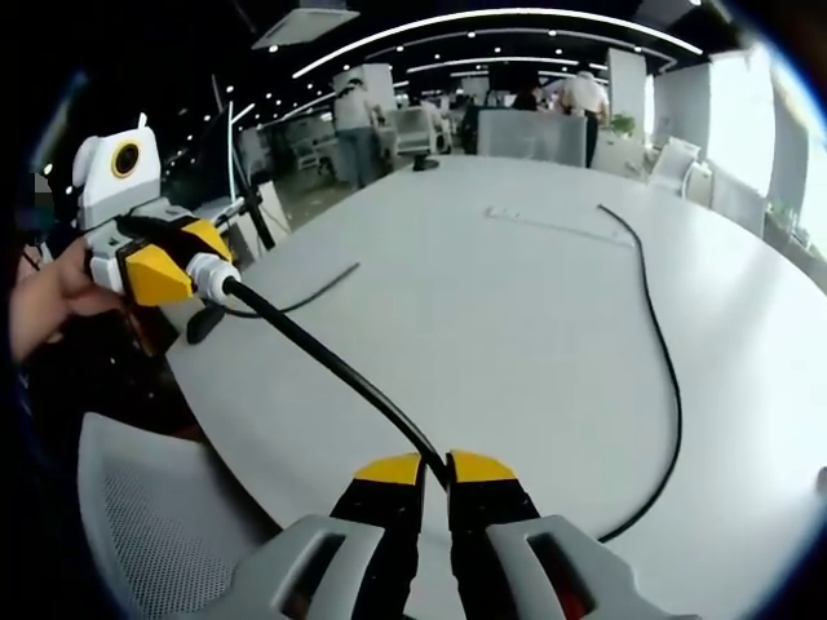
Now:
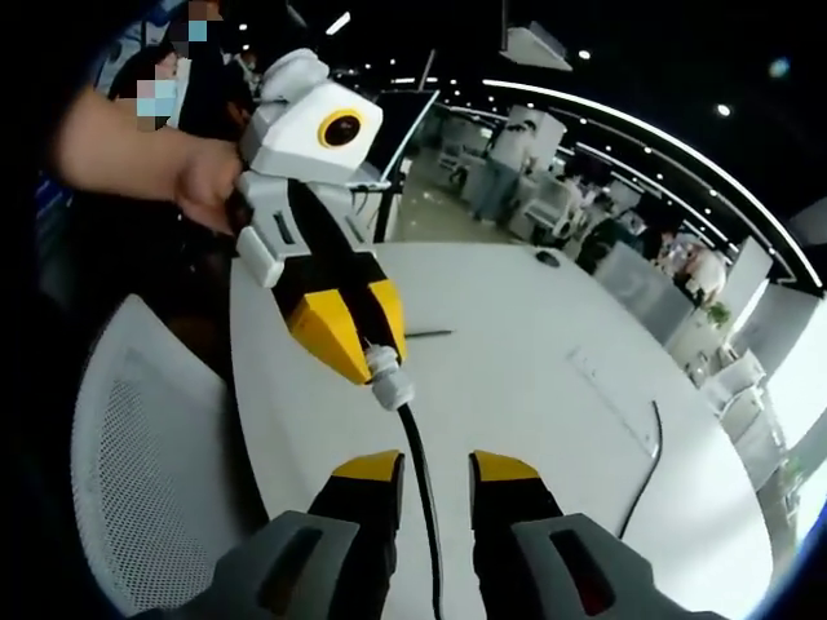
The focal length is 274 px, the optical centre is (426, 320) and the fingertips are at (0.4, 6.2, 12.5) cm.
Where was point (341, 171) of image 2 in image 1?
[147, 185]
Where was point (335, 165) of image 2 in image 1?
[140, 185]
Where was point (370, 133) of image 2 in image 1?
[148, 151]
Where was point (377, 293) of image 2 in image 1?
[190, 229]
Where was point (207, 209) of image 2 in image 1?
[85, 294]
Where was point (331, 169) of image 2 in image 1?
[139, 190]
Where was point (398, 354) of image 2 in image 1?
[220, 255]
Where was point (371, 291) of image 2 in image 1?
[184, 231]
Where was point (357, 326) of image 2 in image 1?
[171, 255]
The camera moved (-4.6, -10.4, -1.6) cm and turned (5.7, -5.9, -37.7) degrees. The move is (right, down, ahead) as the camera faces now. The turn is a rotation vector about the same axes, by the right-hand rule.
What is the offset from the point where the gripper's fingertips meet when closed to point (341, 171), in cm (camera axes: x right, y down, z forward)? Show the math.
In image 1: (147, 185)
Lens distortion: too large to triangulate
Depth by eye ≈ 15.3 cm
Right of the camera ≈ -5.5 cm
Down from the camera ≈ -9.7 cm
Offset = (right, down, depth) - fingertips = (-5.5, -9.7, 15.3) - (0.4, 6.2, 12.5) = (-5.9, -15.9, 2.8) cm
Between the fingers? no
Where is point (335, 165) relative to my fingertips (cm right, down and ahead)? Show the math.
In image 1: (140, 185)
Lens distortion: too large to triangulate
Depth by eye ≈ 14.4 cm
Right of the camera ≈ -5.7 cm
Down from the camera ≈ -9.6 cm
Offset = (right, down, depth) - fingertips = (-5.7, -9.6, 14.4) - (0.4, 6.2, 12.5) = (-6.1, -15.8, 1.9) cm
Between the fingers? no
